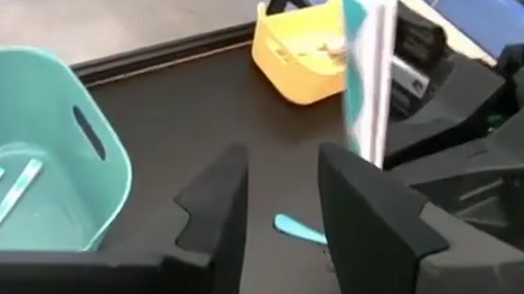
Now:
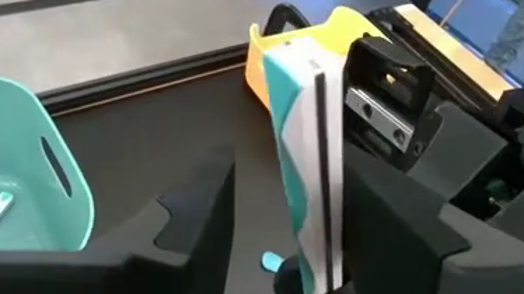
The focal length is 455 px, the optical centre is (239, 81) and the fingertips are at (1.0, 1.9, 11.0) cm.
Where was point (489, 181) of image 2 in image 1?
[490, 114]
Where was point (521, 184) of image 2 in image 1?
[514, 112]
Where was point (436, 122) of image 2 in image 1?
[448, 70]
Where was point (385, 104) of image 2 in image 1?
[406, 60]
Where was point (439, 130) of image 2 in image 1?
[450, 75]
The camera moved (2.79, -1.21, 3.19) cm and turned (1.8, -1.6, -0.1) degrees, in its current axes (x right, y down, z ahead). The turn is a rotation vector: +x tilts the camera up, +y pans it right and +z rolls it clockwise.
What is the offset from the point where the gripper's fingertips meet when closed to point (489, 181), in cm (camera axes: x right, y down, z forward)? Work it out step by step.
Same point in image 1: (490, 114)
Lens distortion: small
Without the rotation = (490, 114) rotated by (-1.8, 1.6, 0.1) degrees = (508, 130)
Shift in y = 130 - 181 = -51 px
Pixels from centre = 130 - 81 = 49 px
Depth = (focal length · move down - pixels from centre · move ahead) / shift = (455 · (-1.21) - 49 · 3.19) / (-51) = (-550.55 - 156.31) / (-51) = -706.86 / (-51) = 13.9 cm
Right of the camera = (x - centre x) · depth / focal length = (489 - 239) · 13.9 / 455 = 7.6 cm
Down from the camera = (y - centre y) · depth / focal length = (181 - 81) · 13.9 / 455 = 3.1 cm
Offset = (right, down, depth) - fingertips = (7.6, 3.1, 13.9) - (1.0, 1.9, 11.0) = (6.6, 1.2, 2.9) cm
Would the fingertips close on that exact spot? no
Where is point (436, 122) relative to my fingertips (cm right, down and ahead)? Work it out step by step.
Same point in image 1: (448, 70)
Lens distortion: small
Without the rotation = (448, 70) rotated by (-1.8, 1.6, 0.1) degrees = (464, 85)
Shift in y = 85 - 122 = -37 px
Pixels from centre = 85 - 81 = 4 px
Depth = (focal length · move down - pixels from centre · move ahead) / shift = (455 · (-1.21) - 4 · 3.19) / (-37) = (-550.55 - 12.76) / (-37) = -563.31 / (-37) = 15.2 cm
Right of the camera = (x - centre x) · depth / focal length = (436 - 239) · 15.2 / 455 = 6.6 cm
Down from the camera = (y - centre y) · depth / focal length = (122 - 81) · 15.2 / 455 = 1.4 cm
Offset = (right, down, depth) - fingertips = (6.6, 1.4, 15.2) - (1.0, 1.9, 11.0) = (5.6, -0.5, 4.2) cm
Would the fingertips close on that exact spot? no
